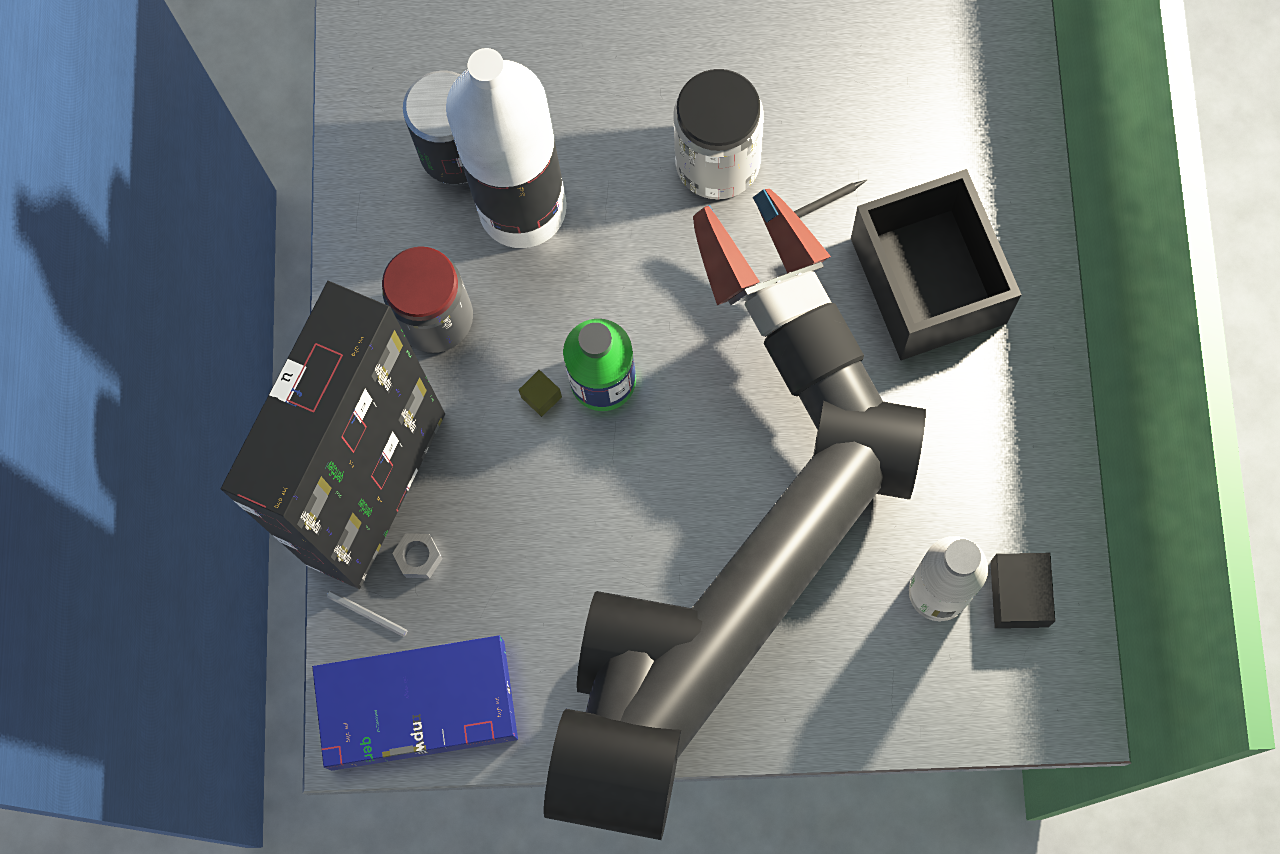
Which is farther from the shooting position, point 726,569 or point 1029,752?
point 1029,752

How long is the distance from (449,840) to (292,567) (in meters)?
0.438

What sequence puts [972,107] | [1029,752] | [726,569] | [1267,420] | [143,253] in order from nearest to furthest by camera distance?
[726,569] < [1029,752] < [972,107] < [143,253] < [1267,420]

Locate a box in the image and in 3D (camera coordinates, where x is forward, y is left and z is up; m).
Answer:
(338, 437), at (1.458, 0.241, -0.008)

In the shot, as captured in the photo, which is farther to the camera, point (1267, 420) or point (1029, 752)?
point (1267, 420)

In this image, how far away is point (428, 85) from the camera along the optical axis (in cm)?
172.7

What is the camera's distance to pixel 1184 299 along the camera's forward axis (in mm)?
1553

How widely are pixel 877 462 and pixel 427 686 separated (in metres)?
0.453

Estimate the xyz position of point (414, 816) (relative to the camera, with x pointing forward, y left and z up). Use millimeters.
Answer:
(2446, 303, -523)

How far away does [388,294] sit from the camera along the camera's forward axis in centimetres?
167.7

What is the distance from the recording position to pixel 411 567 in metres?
1.697

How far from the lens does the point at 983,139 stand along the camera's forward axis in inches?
71.29

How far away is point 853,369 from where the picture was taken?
162.8cm

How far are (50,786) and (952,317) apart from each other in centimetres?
92.8

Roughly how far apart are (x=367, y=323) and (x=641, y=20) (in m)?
0.574

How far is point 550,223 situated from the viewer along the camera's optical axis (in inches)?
69.67

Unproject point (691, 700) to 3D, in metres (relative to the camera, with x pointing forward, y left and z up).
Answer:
(1.428, -0.040, -0.214)

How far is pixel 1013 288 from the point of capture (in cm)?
168.0
